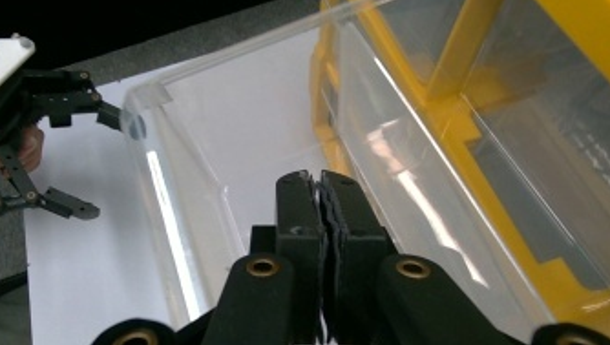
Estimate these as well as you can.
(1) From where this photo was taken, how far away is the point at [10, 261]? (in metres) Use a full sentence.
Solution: The range from the camera to the point at [10, 261] is 1.019 m.
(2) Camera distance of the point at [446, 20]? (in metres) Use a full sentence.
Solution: The camera is separated from the point at [446, 20] by 0.162 m.
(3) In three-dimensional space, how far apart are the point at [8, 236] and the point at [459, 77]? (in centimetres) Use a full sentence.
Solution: Between the point at [8, 236] and the point at [459, 77], the distance is 127.0 cm.
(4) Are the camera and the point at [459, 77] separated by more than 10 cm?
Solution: Yes.
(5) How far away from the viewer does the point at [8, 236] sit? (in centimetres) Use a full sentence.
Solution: The camera is separated from the point at [8, 236] by 105.1 cm.
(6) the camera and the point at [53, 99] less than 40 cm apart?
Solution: Yes.
